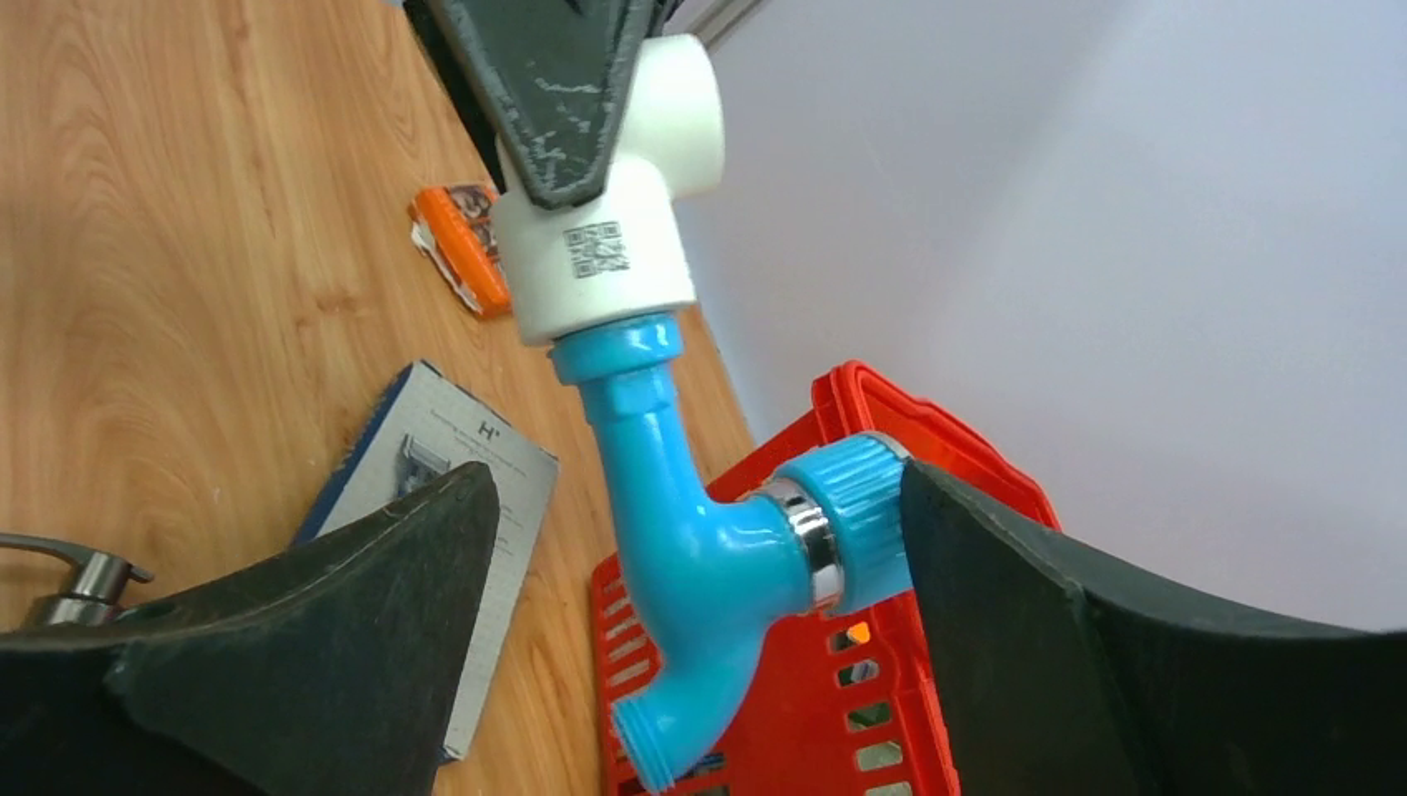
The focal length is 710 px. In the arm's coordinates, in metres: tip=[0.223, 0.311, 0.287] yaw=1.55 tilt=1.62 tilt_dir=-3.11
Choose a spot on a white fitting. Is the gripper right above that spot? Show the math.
White fitting: pixel (593, 256)
Going straight down, the gripper lands at: (173, 757)
Gap right in the picture: about -0.041 m (measured parallel to the ground, though from here the point appears right of the landing spot)
Gap up in the picture: about 0.017 m
Picture right, in the arm's axes = (cos(yaw), sin(yaw)) = (cos(1.55), sin(1.55)) = (0.021, 1.000)
Picture up, in the arm's axes = (-sin(yaw), cos(yaw)) = (-1.000, 0.021)
Move = gap right * picture right + gap up * picture up = -0.041 * (0.021, 1.000) + 0.017 * (-1.000, 0.021) = (-0.018, -0.041) m
Target = tip + move = (0.223, 0.311) + (-0.018, -0.041) = (0.205, 0.270) m
Length of the move = sqrt((-0.018)^2 + (-0.041)^2) = 0.045 m
Lined up (within 0.02 m)? 0.045 >= 0.02, so no
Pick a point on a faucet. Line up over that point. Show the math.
Faucet: pixel (769, 556)
Going straight down, the gripper lands at: (173, 757)
Gap right in the picture: about 0.017 m
Gap up in the picture: about -0.016 m (measured parallel to the ground, though from here the point appears above the landing spot)
Picture right, in the arm's axes = (cos(yaw), sin(yaw)) = (cos(1.55), sin(1.55)) = (0.021, 1.000)
Picture up, in the arm's axes = (-sin(yaw), cos(yaw)) = (-1.000, 0.021)
Move = gap right * picture right + gap up * picture up = 0.017 * (0.021, 1.000) + (-0.016) * (-1.000, 0.021) = (0.016, 0.017) m
Target = tip + move = (0.223, 0.311) + (0.016, 0.017) = (0.239, 0.328) m
Length of the move = sqrt(0.016^2 + 0.017^2) = 0.023 m
Lined up to begin with (within 0.02 m)? 0.023 >= 0.02, so no
